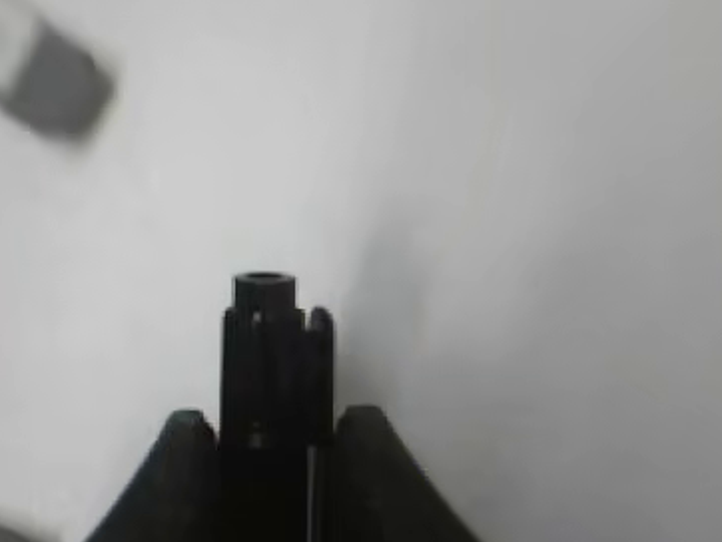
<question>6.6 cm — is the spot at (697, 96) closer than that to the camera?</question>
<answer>No.</answer>
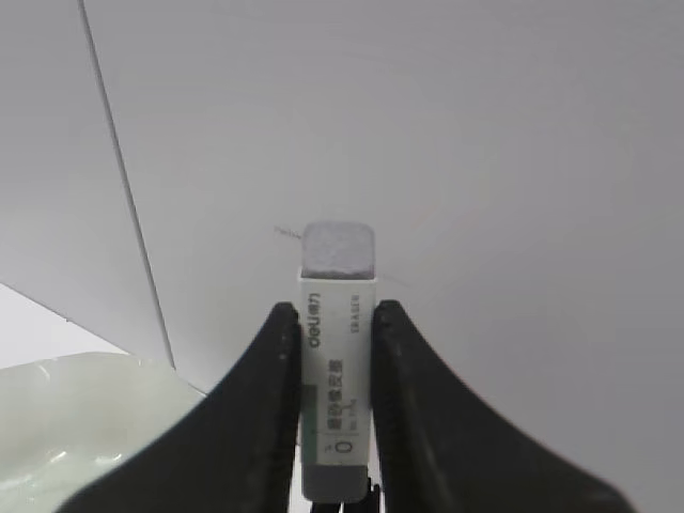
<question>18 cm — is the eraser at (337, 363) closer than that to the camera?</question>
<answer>Yes.</answer>
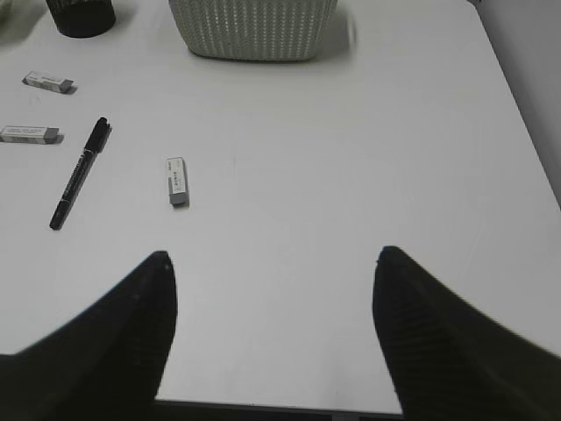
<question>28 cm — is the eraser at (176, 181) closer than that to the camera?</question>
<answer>No.</answer>
